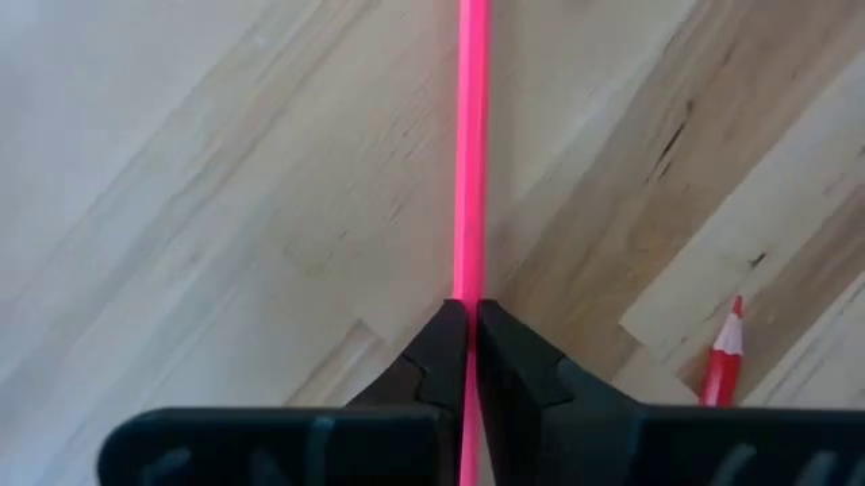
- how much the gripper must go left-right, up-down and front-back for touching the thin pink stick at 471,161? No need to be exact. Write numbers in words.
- zero centimetres to the left; four centimetres up; two centimetres forward
